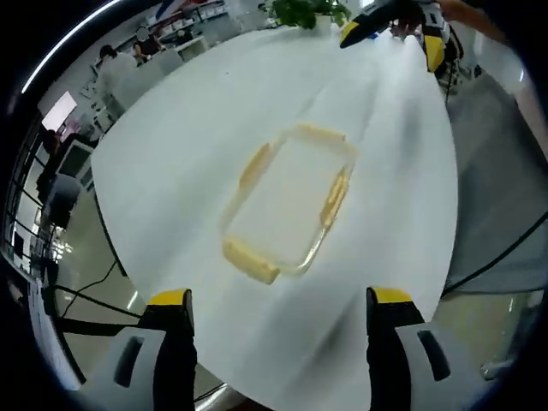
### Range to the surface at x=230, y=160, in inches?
9.8in

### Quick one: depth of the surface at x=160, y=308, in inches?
2.8in

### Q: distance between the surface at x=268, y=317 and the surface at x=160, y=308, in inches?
4.4in

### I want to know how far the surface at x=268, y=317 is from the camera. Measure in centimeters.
15.4cm

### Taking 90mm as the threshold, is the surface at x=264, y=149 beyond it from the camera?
yes

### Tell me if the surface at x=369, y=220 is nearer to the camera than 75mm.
no

